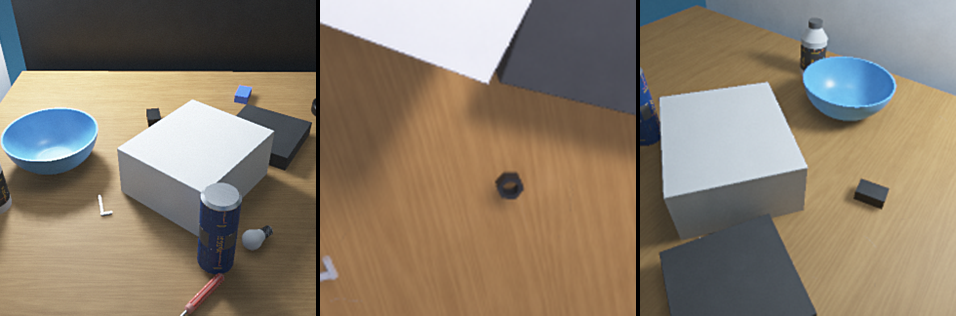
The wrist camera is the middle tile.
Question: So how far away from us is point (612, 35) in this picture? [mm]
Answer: 483 millimetres

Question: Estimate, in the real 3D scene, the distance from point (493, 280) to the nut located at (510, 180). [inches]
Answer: 3.7 inches

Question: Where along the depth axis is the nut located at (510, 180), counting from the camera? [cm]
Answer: 55.4 centimetres

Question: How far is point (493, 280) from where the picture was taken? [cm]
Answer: 60.9 centimetres

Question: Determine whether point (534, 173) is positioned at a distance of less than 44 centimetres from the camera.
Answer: no

